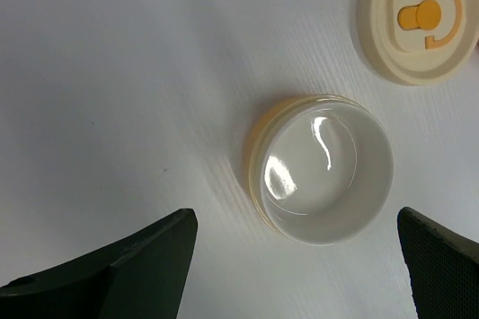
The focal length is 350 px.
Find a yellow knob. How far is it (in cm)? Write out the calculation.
Pixel: (423, 16)
Opposite edges: (419, 4), (419, 28)
Size in pixels = 28 - 4 = 24 px
True size ≈ 1.9 cm
Depth = focal length × true size / size in pixels = 350 × 1.9 / 24 = 27.7 cm
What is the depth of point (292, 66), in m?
0.284
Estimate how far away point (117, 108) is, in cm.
24.9
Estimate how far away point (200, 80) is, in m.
0.263
